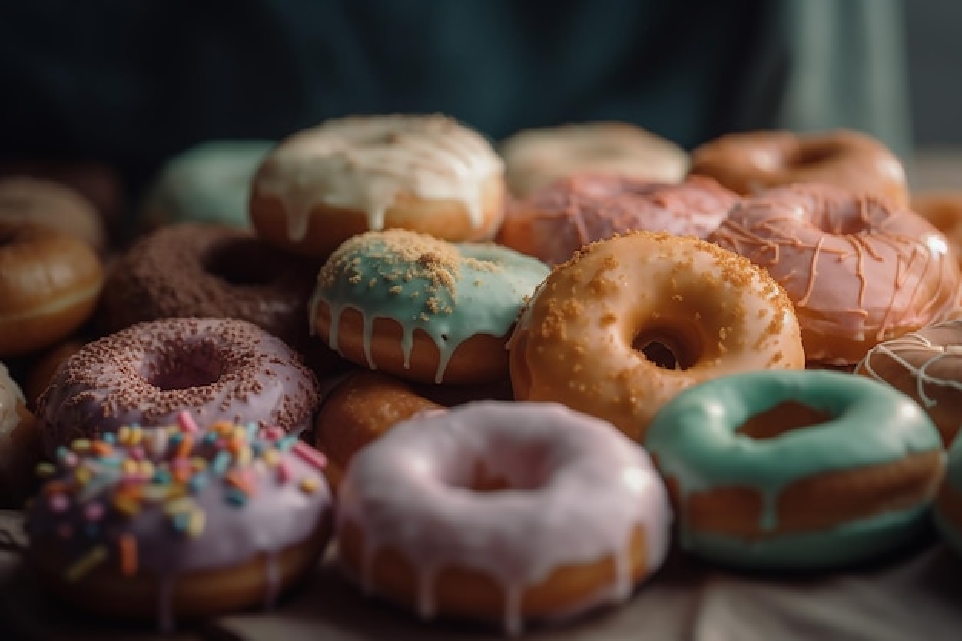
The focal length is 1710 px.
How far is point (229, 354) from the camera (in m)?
0.582
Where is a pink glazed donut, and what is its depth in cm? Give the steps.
Position in the image: (503, 512)
Endpoints: (340, 512), (669, 515)
Size in the image = √((669 - 340)² + (515 - 512)²) = 329 px
Physical size ≈ 8.9 cm
Distance = focal length · physical size / size in the image = 1710 · 8.9 / 329 = 46.3 cm
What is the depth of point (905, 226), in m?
0.621
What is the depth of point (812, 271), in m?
0.590
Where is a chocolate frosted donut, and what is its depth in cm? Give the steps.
Position in the image: (175, 380)
Endpoints: (40, 395), (308, 371)
Size in the image = √((308 - 40)² + (395 - 371)²) = 269 px
Physical size ≈ 8.9 cm
Distance = focal length · physical size / size in the image = 1710 · 8.9 / 269 = 56.6 cm
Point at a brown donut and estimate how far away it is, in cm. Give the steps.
Position in the image: (217, 285)
Endpoints: (112, 266), (306, 300)
Size in the image = √((306 - 112)² + (300 - 266)²) = 197 px
Physical size ≈ 7.5 cm
Distance = focal length · physical size / size in the image = 1710 · 7.5 / 197 = 65.1 cm
